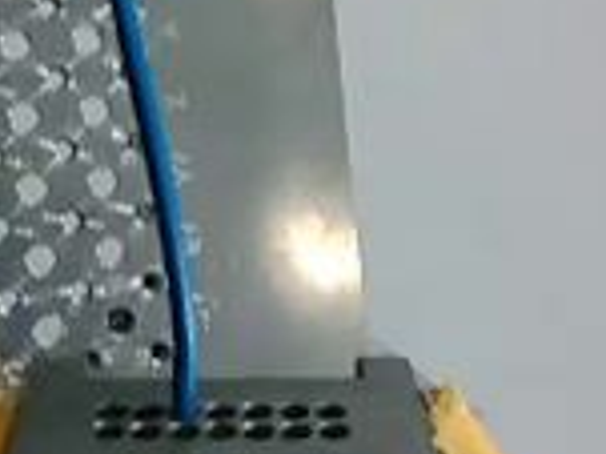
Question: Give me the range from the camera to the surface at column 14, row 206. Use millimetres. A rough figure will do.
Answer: Around 326 mm.

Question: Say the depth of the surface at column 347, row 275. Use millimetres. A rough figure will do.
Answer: Around 352 mm.

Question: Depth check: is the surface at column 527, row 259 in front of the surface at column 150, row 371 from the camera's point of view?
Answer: No.

